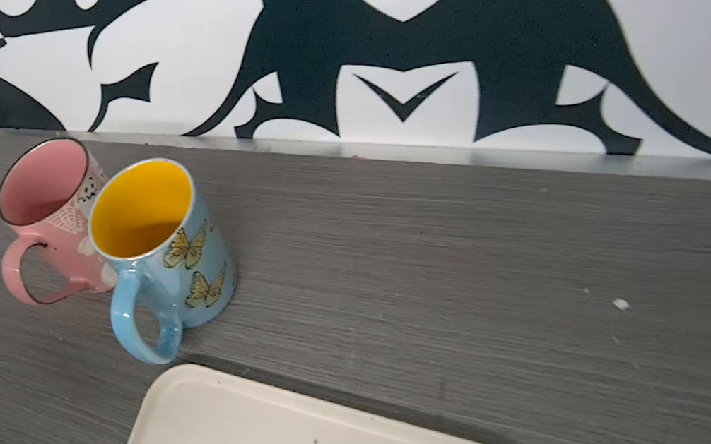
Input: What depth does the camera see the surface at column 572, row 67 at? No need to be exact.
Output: Around 42 centimeters.
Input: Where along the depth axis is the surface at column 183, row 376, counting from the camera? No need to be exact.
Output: Around 36 centimeters.
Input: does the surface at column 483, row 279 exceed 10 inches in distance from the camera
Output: Yes.
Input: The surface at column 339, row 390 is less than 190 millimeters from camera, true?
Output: No.
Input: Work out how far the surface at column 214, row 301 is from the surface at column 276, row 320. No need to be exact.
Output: Around 5 centimeters.
